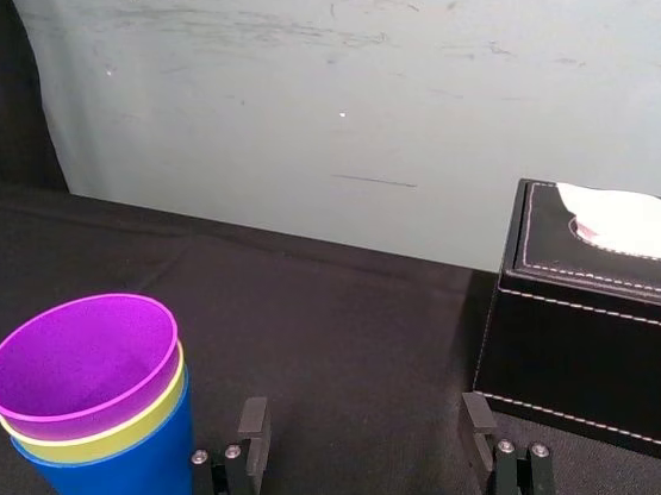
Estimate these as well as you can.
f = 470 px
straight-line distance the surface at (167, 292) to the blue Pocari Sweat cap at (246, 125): No blue Pocari Sweat cap in this image
deeper of the surface at (542, 11) and the surface at (74, 399): The surface at (542, 11)
purple cup position in the image: (81, 357)
